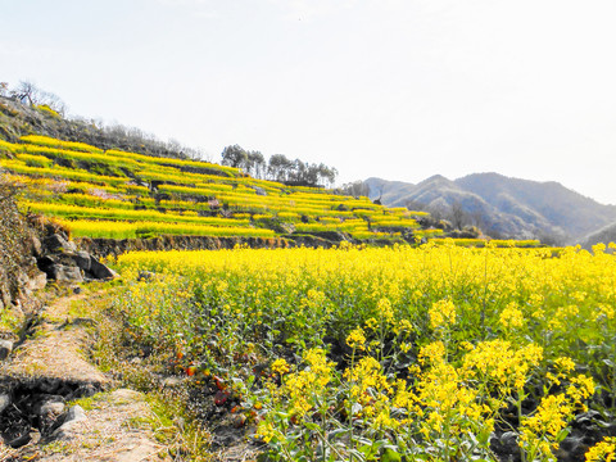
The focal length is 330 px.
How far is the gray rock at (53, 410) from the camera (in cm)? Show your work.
Endpoints: (39, 409), (65, 407)
Actual span ≈ 28.5 cm
Span in pixels = √((65 − 39)² + (409 − 407)²) = 26 px
Distance = focal length × actual span / span in pixels = 330 × 28.5 / 26 = 361.7 cm
